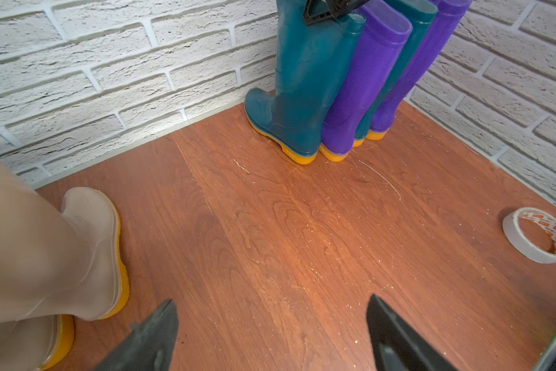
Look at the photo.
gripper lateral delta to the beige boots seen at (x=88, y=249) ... left by 26.3 cm
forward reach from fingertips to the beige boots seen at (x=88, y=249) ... 17.7 cm
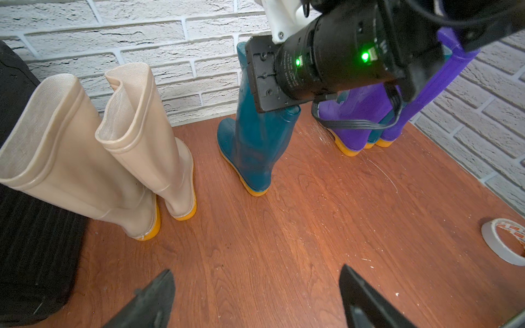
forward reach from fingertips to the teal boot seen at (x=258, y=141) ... 24.1 cm
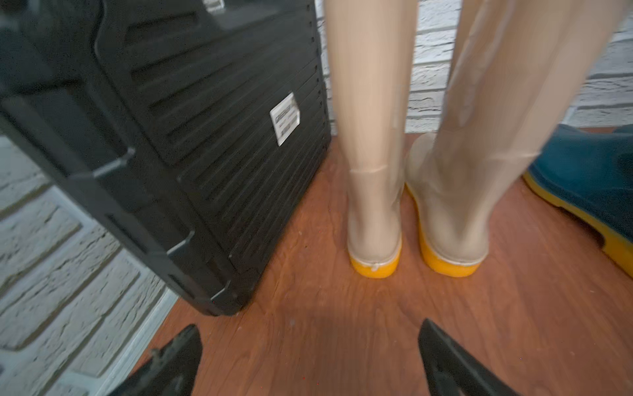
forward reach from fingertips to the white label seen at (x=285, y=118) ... 23.3 cm
